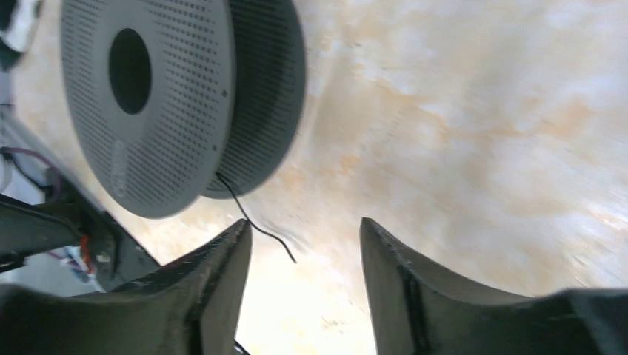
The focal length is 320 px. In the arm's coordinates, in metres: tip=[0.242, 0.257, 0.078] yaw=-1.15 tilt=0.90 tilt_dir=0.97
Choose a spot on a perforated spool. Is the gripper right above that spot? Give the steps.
Perforated spool: pixel (151, 126)
Spot straight below the gripper: (364, 200)
Gap right in the picture: about -0.116 m
Gap up in the picture: about 0.046 m
Picture right, in the arm's axes = (cos(yaw), sin(yaw)) = (cos(-1.15), sin(-1.15)) = (0.408, -0.913)
Picture up, in the arm's axes = (-sin(yaw), cos(yaw)) = (0.913, 0.408)
Move = gap right * picture right + gap up * picture up = -0.116 * (0.408, -0.913) + 0.046 * (0.913, 0.408) = (-0.005, 0.125) m
Goal = tip + move = (0.242, 0.257) + (-0.005, 0.125) = (0.237, 0.382) m
Length of the move = sqrt((-0.005)^2 + 0.125^2) = 0.125 m
Lined up (within 0.02 m)? 0.125 >= 0.02, so no
